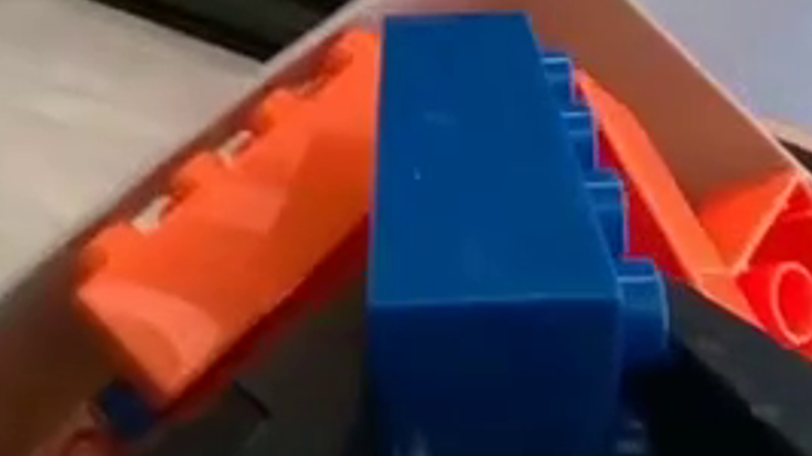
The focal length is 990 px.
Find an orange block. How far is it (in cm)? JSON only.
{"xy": [190, 275], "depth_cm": 13.4}
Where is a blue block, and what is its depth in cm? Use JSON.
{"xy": [515, 311], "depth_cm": 7.8}
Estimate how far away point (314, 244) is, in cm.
14.0
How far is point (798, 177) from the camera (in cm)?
16.5
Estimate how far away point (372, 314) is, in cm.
7.8
